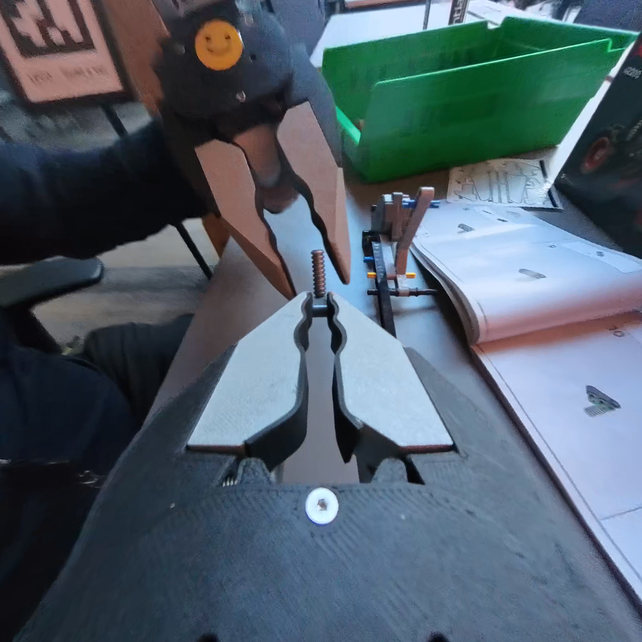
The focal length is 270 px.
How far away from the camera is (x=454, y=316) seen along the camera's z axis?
0.210 m

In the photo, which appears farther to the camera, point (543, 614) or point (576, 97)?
point (576, 97)

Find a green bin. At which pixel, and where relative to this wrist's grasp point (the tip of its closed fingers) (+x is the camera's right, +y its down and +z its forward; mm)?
(469,104), offset (160, -219, 137)

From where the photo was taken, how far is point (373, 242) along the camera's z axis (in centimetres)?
23.3

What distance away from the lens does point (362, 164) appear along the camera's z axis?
325 millimetres

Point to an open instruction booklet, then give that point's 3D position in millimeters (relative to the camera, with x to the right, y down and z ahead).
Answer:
[521, 278], at (142, -30, 191)

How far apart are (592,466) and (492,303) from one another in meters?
0.100

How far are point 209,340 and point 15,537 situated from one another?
0.220m

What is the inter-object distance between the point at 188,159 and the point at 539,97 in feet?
1.259

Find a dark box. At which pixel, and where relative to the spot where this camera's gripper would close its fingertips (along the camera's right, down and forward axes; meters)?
[608,139], offset (0.256, -0.148, 0.087)

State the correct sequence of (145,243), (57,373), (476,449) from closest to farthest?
(476,449) → (57,373) → (145,243)

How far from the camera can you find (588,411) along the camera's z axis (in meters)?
0.157

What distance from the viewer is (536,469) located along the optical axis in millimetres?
145

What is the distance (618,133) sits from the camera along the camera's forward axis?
9.10 inches

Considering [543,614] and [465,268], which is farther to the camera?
[465,268]

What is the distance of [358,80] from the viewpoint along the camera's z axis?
1.341ft

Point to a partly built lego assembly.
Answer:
(392, 243)

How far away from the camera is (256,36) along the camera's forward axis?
0.147 meters

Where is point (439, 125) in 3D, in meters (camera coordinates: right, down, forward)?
(0.133, -0.219, 0.302)

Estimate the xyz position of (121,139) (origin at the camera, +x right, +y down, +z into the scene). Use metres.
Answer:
(-0.188, -0.171, 0.254)

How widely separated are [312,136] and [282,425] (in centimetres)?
15.3
